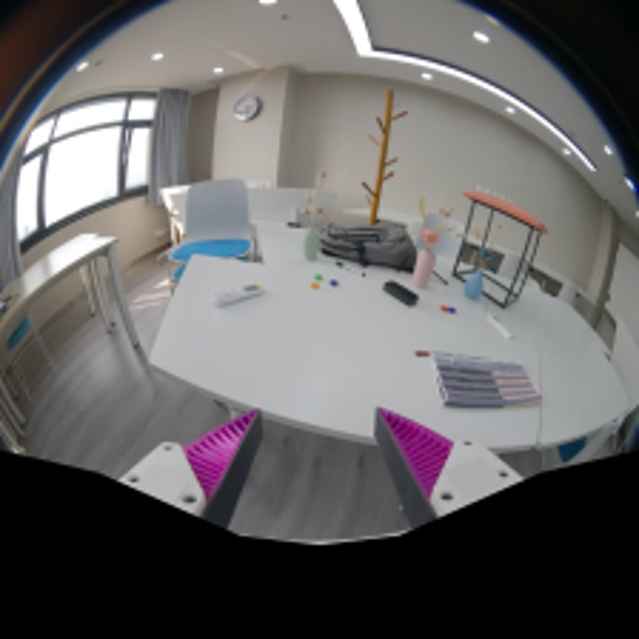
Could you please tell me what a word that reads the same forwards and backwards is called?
A word that reads the same forwards and backwards is called a palindrome.
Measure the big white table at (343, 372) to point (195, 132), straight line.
Around 4.1 meters.
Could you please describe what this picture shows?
It shows a wide fisheye view of a bright room, with a gripper in front of a white table holding vases, a dark bag and various small items.
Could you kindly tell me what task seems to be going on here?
The open gripper is facing a table of objects, perhaps getting ready to pick something up, though the exact task isn't clear.
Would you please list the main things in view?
Tables, chairs, vases, a dark bag, a wooden coat stand, a wall clock, windows, curtains and a gripper.
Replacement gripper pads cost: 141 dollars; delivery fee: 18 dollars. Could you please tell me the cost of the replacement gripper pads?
The replacement gripper pads cost 141 dollars.
